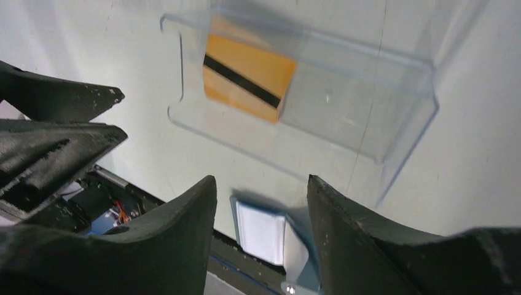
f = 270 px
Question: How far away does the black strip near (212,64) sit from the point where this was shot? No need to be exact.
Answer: 25 centimetres.

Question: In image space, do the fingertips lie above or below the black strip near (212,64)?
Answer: Below.

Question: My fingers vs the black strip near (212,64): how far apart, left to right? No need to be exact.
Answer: 5 centimetres to the left.

